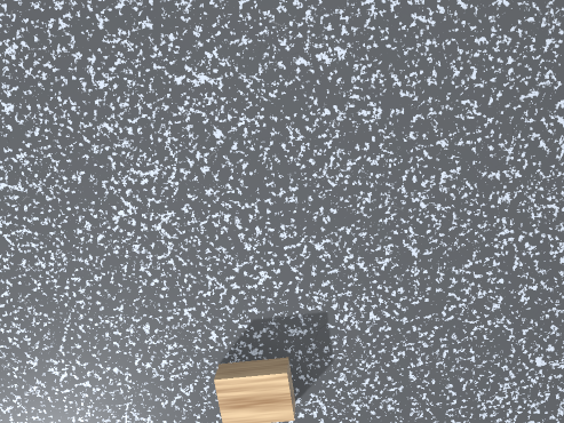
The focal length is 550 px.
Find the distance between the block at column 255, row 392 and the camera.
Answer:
22.6 cm
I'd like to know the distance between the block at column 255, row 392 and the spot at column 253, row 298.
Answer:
3.9 cm
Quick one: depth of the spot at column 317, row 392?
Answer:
23.9 cm
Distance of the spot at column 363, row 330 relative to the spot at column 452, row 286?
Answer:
4.1 cm
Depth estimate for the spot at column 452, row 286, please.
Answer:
22.3 cm
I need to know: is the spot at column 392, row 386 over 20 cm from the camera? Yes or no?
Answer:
Yes
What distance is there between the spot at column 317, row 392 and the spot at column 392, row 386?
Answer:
3.3 cm
